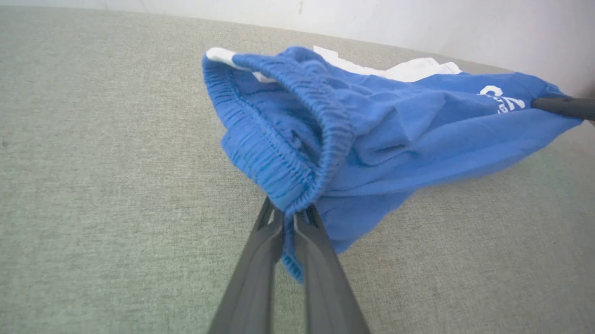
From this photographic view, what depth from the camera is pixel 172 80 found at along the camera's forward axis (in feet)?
0.638

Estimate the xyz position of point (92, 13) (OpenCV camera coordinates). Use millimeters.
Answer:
(-235, -171, 251)

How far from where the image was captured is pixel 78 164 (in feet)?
0.445

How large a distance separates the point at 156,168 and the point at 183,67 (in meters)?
0.113

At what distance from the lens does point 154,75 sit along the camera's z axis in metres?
0.196

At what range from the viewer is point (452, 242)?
0.510 feet

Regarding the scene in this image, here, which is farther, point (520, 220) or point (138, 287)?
point (520, 220)

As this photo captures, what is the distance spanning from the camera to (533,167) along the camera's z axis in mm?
207

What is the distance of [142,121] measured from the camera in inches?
6.38

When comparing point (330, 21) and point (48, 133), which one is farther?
point (330, 21)

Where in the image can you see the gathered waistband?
(298, 139)

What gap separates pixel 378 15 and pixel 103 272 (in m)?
0.548

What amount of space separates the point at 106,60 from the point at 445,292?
32.0 centimetres

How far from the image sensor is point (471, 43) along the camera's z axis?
0.530m

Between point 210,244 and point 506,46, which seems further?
point 506,46

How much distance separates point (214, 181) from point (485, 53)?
0.725 m

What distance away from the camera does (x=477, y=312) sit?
5.30 inches

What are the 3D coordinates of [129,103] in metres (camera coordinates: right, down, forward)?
(-0.126, -0.044, 0.171)
